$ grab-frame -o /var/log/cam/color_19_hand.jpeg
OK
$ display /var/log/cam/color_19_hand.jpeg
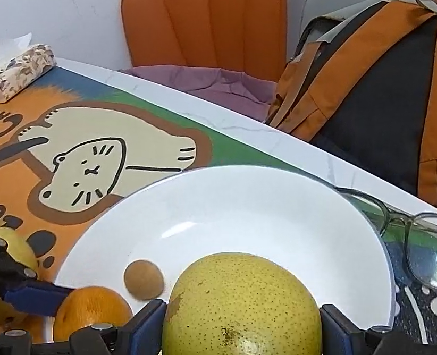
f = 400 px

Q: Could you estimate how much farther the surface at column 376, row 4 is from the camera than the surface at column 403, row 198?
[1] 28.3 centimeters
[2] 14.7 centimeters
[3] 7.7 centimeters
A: 1
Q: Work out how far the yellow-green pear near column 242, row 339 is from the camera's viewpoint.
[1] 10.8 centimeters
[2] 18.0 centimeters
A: 1
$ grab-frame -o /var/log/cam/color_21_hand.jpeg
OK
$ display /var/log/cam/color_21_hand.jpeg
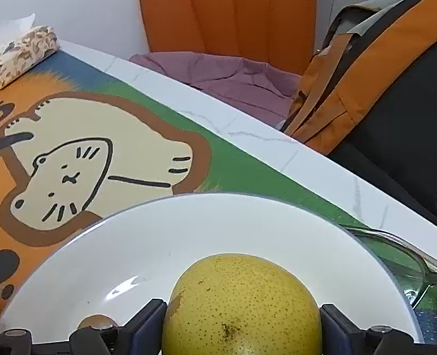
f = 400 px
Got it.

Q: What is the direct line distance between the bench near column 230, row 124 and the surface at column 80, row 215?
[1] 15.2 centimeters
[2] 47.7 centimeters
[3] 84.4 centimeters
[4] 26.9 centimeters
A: 1
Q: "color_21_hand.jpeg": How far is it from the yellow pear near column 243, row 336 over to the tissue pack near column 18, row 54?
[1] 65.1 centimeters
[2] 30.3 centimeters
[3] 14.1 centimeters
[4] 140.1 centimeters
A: 1
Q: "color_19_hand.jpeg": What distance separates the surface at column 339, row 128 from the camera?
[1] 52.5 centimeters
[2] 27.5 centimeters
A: 1
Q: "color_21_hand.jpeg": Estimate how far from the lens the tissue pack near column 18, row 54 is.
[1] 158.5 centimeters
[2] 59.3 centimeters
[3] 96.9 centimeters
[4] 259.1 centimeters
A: 2
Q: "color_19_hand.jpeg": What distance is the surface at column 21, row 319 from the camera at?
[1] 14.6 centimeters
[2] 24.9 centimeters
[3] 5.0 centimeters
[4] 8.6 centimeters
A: 2
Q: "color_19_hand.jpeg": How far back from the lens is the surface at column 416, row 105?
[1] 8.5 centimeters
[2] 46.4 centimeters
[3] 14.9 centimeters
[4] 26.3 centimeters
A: 2
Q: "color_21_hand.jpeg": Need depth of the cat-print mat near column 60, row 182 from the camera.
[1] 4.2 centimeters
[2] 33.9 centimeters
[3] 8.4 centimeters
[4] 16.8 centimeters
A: 2
